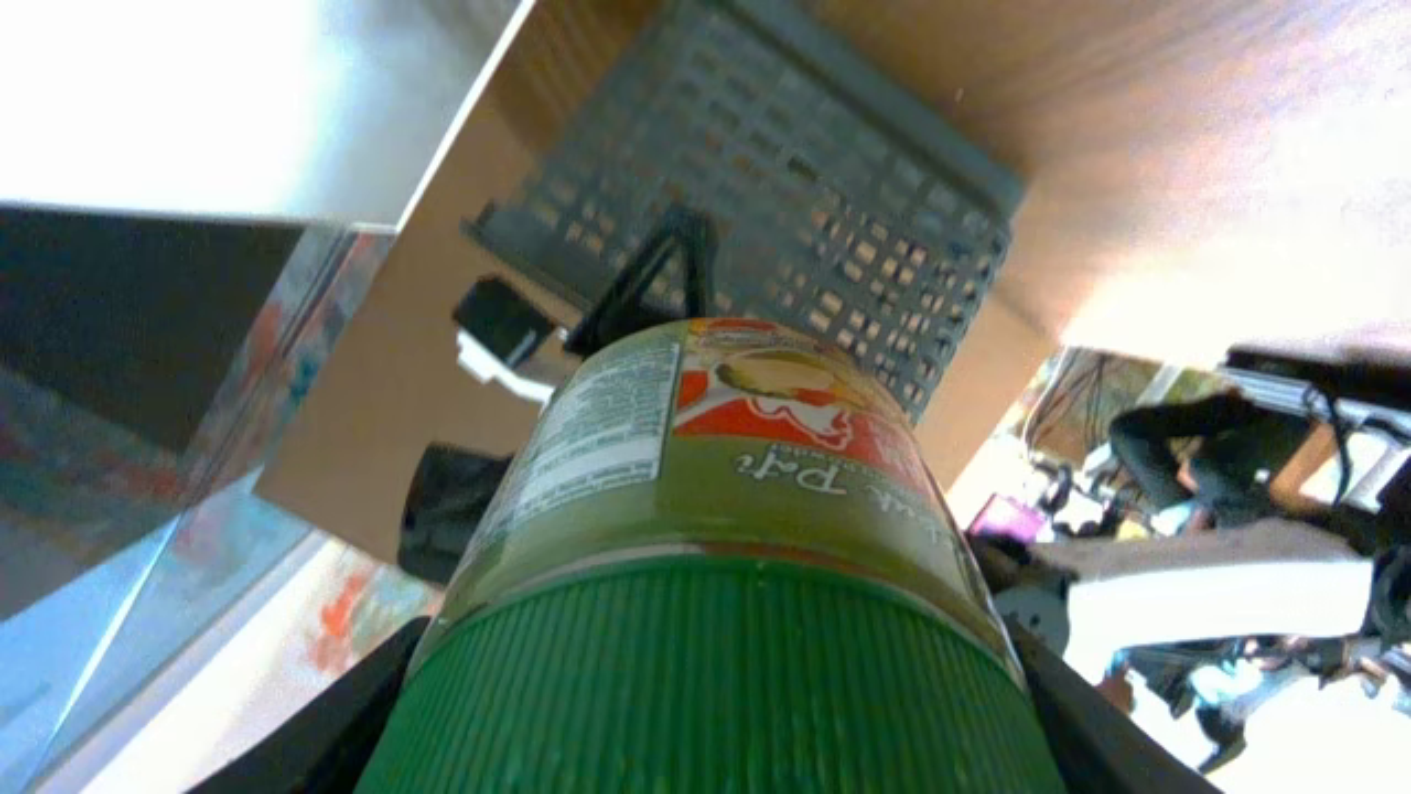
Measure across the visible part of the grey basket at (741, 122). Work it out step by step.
True size ≈ 34.7 cm
Edge pixels: (594, 97), (962, 337)
Size in pixels = √((962 - 594)² + (337 - 97)²) = 439 px
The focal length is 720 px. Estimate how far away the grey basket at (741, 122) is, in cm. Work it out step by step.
Distance = focal length · true size / size in pixels = 720 · 34.7 / 439 = 56.9 cm
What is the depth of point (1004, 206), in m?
0.588
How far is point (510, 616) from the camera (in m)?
0.063
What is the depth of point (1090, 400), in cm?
247.2
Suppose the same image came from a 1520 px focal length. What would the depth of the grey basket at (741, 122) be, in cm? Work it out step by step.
Distance = focal length · true size / size in pixels = 1520 · 34.7 / 439 = 120.1 cm
